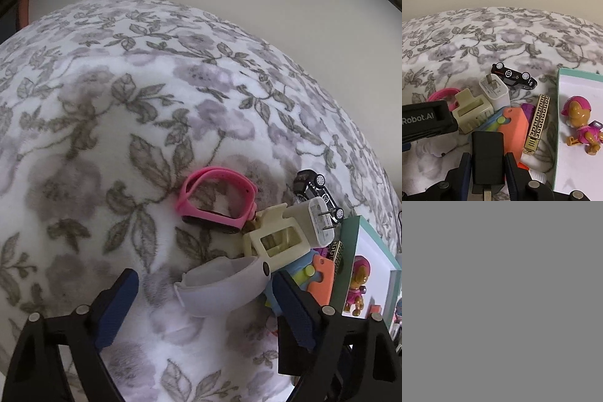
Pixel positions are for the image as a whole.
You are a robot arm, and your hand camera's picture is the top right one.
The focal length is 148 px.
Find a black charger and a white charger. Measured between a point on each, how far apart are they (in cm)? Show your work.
Black charger: at (487, 158), depth: about 11.8 cm
White charger: at (495, 93), depth: about 18.1 cm
Gap across the image: about 6.5 cm
Depth gap = 18.1 - 11.8 = 6.3 cm
Total distance = sqrt(gap across the image^2 + depth gap^2) = sqrt(6.5^2 + 6.3^2) = 9.1 cm
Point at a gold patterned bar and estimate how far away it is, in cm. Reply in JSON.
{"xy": [539, 122], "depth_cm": 17.6}
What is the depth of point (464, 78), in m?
0.258
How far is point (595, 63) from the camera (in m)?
0.211
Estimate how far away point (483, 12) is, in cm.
39.1
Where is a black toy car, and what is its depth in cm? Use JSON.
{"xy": [513, 76], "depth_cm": 20.5}
